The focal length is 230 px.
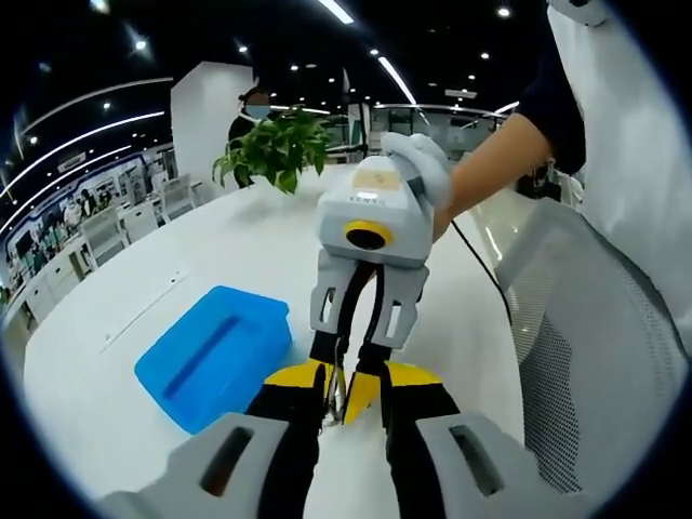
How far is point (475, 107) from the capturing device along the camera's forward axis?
4278 millimetres

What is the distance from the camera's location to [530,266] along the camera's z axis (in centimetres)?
28.1

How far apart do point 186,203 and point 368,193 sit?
2.99m

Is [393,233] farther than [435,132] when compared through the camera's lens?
No

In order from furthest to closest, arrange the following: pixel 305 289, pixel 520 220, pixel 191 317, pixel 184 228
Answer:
pixel 520 220 → pixel 184 228 → pixel 305 289 → pixel 191 317

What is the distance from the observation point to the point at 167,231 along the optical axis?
0.67 m

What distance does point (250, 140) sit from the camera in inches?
23.46

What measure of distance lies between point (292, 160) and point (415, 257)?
58.2 cm

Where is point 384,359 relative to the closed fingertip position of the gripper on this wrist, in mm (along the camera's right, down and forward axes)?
(19, 9, 28)

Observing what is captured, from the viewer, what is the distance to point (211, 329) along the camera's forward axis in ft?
0.80

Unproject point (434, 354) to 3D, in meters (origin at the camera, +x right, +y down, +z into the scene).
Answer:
(0.090, 0.101, 0.220)

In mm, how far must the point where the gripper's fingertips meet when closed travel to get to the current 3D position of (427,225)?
92

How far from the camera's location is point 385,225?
0.12 metres

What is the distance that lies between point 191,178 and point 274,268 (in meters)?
3.38

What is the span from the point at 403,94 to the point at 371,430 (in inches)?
246.35

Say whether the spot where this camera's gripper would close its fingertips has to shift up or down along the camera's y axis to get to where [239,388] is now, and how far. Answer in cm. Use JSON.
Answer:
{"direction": "down", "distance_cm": 5.4}

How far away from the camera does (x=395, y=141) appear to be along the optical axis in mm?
123

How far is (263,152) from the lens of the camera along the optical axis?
1.917 feet

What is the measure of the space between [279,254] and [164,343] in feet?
0.95

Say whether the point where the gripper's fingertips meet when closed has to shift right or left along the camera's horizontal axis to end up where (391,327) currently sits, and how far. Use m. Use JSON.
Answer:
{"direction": "right", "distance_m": 0.025}

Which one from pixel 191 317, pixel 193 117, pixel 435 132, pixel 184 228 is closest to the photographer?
pixel 191 317

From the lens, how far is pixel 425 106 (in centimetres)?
462.3

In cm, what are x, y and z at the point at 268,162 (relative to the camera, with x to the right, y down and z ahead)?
(-23.8, -28.4, 58.9)

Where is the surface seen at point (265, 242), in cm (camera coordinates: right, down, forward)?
(-19.5, -4.1, 49.7)

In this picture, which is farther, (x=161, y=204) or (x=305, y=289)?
(x=161, y=204)

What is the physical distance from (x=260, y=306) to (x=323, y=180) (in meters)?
1.01

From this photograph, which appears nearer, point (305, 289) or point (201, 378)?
point (201, 378)
